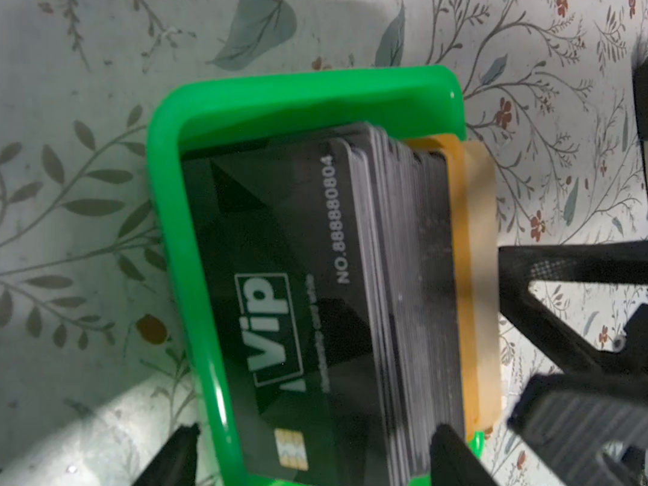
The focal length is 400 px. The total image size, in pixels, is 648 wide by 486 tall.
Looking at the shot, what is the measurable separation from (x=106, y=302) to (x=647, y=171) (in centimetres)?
44.8

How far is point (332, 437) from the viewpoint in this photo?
0.11 m

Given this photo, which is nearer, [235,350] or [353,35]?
[235,350]

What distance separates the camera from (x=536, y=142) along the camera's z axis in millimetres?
242

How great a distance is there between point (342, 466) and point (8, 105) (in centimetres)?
11.3

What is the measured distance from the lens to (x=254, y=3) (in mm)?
119

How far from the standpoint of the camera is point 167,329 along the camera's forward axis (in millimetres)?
115

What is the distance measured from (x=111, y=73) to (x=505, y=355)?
24.0cm

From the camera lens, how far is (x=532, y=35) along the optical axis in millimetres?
226

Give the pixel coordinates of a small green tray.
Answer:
(297, 84)

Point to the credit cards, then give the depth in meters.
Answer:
(297,295), 0.098 meters

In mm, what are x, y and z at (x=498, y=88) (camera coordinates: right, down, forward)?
(91, -75, 210)

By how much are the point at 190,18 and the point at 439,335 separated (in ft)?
0.35

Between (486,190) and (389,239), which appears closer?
(389,239)

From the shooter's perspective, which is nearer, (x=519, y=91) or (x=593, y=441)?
(x=593, y=441)

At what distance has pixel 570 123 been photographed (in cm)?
26.8

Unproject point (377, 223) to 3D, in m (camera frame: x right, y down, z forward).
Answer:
(0.012, -0.004, 0.092)

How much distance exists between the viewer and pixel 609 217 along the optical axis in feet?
1.09

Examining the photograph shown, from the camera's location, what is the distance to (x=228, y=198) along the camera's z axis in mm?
96
